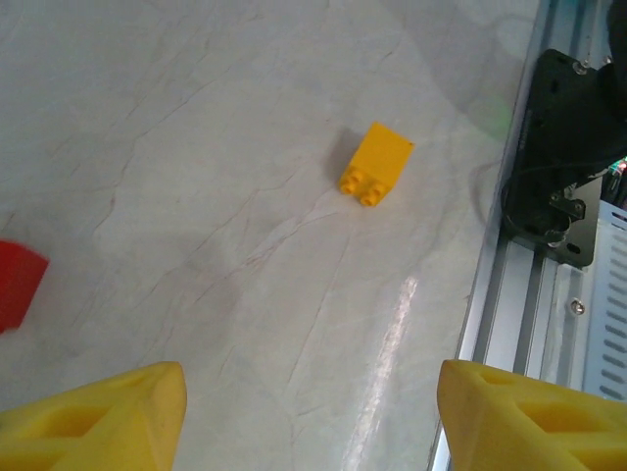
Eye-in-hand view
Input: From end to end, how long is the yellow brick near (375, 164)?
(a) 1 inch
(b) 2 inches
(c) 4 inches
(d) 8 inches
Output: b
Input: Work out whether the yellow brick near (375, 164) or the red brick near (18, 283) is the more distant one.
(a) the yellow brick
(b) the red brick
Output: a
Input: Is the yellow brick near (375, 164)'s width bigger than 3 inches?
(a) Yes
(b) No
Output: b
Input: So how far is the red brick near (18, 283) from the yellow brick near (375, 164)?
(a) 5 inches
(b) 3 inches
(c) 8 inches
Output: c
